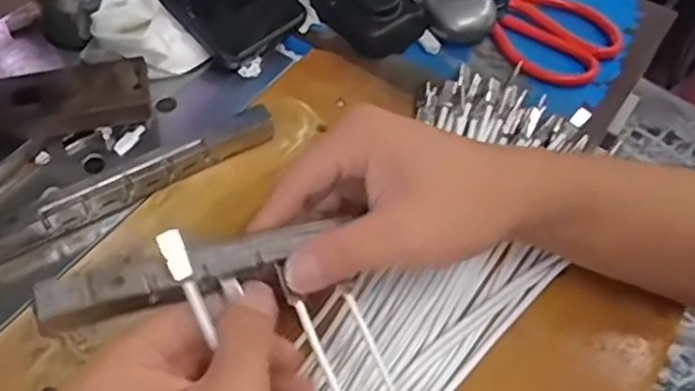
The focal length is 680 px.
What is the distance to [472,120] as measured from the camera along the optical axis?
41.0cm

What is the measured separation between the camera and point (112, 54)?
41.0 centimetres

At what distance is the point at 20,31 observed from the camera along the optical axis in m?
0.438

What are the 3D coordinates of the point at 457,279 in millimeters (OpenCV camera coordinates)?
(52, 40, 336)

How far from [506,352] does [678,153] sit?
56.0 centimetres

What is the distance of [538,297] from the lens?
353 millimetres

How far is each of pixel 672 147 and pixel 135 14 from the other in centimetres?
63.2

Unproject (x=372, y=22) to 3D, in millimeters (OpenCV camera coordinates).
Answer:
(16, -112, 433)

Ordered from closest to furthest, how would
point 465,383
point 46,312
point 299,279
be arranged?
point 46,312 < point 299,279 < point 465,383

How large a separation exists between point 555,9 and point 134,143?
0.982 feet

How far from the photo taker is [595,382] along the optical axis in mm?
337

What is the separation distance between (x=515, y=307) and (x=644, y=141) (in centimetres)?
50.3

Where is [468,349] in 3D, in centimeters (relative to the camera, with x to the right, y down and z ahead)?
(5.7, 7.3, 33.5)

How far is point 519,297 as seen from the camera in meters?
0.352

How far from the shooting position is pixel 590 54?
0.452m

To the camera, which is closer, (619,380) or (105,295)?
(105,295)

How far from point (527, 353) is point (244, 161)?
18.0cm

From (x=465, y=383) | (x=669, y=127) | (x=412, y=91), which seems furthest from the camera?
(x=669, y=127)

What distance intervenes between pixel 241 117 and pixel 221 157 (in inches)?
1.04

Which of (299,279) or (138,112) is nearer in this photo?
(299,279)

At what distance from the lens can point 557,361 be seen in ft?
1.117

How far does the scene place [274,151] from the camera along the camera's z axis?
1.301ft
